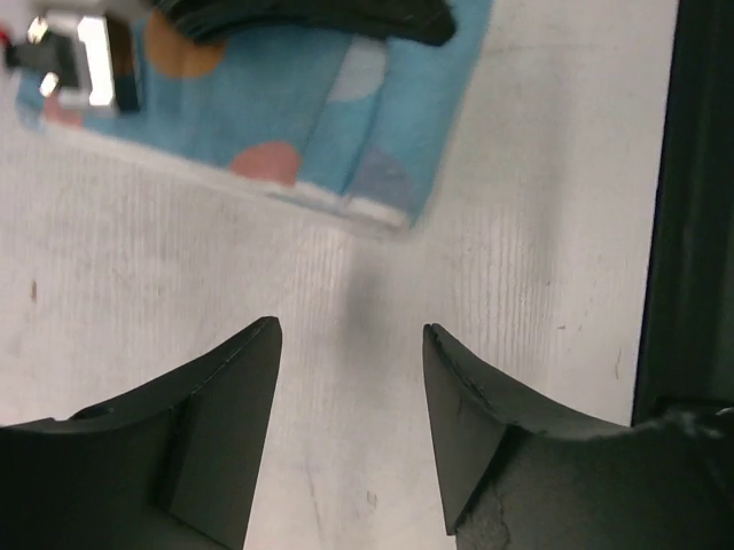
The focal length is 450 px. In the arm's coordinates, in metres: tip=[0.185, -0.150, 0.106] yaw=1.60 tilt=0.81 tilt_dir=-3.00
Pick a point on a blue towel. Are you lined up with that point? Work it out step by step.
Blue towel: pixel (333, 117)
Going straight down, the gripper lands at: (380, 296)
Offset right in the picture ~ -0.025 m
Offset up in the picture ~ 0.095 m
Picture right, in the arm's axes = (cos(yaw), sin(yaw)) = (cos(1.60), sin(1.60)) = (-0.029, 1.000)
Picture up, in the arm's axes = (-sin(yaw), cos(yaw)) = (-1.000, -0.029)
Move = offset right * picture right + offset up * picture up = -0.025 * (-0.029, 1.000) + 0.095 * (-1.000, -0.029) = (-0.094, -0.028) m
New position = tip + move = (0.185, -0.150) + (-0.094, -0.028) = (0.091, -0.178) m
Length of the move = sqrt((-0.094)**2 + (-0.028)**2) = 0.098 m
Lined up (within 0.02 m)? 0.098 >= 0.02, so no
